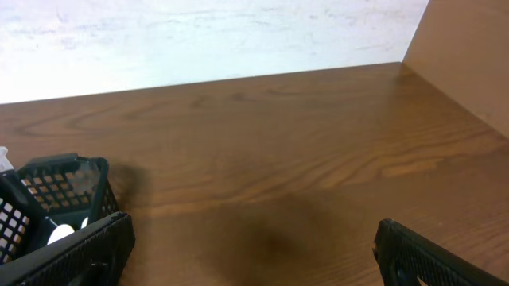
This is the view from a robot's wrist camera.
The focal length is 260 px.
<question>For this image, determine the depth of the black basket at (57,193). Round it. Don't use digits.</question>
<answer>thirty-three centimetres</answer>
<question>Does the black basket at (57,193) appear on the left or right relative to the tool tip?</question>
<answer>left</answer>
